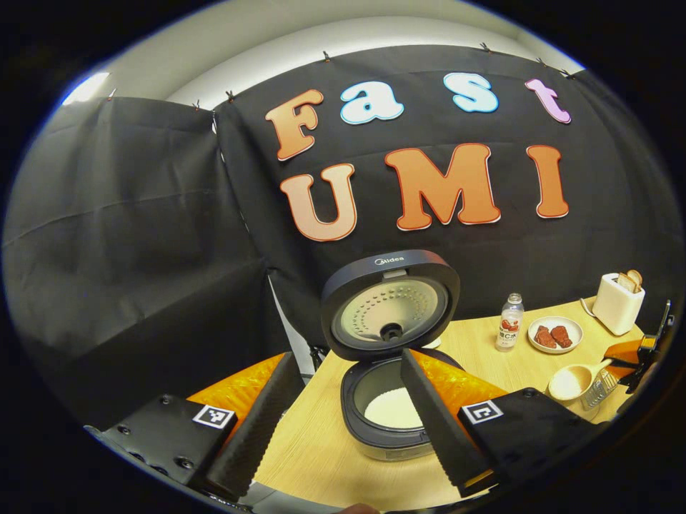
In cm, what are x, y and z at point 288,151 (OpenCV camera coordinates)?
(-23.3, -51.5, 86.7)

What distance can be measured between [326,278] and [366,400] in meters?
0.672

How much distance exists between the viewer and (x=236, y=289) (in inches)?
34.02

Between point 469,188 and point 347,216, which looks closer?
point 469,188

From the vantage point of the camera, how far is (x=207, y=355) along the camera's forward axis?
2.127ft

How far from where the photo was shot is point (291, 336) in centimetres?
118.0

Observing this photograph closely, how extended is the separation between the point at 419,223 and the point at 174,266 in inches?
32.95

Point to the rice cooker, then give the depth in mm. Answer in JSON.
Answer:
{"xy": [394, 428], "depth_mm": 236}

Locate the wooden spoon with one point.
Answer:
(567, 383)

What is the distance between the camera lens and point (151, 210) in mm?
559

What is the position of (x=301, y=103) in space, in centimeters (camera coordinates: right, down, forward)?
(-17.9, -76.5, 77.4)

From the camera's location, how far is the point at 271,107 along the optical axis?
833 mm

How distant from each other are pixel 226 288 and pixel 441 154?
3.126 feet

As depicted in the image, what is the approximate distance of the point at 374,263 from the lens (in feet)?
0.979

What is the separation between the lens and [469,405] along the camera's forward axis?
65 mm

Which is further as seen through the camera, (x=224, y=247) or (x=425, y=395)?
(x=224, y=247)

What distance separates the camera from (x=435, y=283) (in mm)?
312

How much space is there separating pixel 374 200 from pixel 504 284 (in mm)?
571

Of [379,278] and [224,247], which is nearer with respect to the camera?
[379,278]
